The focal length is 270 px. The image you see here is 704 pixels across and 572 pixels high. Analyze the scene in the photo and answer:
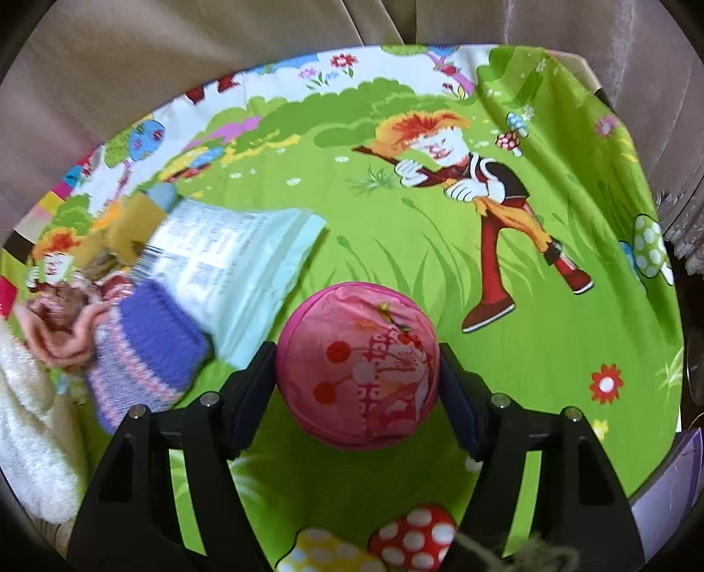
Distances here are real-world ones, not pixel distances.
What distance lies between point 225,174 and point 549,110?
1.182 ft

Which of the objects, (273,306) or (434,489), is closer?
(434,489)

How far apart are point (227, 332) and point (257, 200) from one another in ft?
0.445

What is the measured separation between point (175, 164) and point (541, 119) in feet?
1.586

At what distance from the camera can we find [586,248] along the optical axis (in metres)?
0.160

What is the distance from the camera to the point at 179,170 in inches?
12.02

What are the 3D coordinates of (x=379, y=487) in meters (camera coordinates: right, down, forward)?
(0.013, 0.110, 0.108)

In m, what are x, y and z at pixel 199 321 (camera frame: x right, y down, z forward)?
(-0.092, 0.028, 0.139)

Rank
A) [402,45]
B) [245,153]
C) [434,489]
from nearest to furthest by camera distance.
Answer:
[434,489], [245,153], [402,45]

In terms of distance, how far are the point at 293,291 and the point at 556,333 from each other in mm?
174

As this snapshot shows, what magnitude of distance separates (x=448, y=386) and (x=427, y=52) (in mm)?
486

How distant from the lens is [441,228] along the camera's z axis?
186mm

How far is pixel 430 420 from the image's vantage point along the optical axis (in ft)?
0.406

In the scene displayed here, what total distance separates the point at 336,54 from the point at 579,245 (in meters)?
0.439

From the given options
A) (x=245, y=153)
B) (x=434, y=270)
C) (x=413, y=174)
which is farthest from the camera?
(x=245, y=153)

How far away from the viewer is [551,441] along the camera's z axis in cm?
5.6

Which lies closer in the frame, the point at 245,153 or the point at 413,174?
the point at 413,174

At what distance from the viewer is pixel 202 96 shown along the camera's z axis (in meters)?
0.339

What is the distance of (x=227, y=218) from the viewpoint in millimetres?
163

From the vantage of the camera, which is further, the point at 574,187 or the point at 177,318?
the point at 574,187

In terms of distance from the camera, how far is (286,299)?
16.9 centimetres

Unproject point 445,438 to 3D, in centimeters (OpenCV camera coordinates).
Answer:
(4.7, 8.5, 11.7)

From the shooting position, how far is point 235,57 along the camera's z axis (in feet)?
1.000
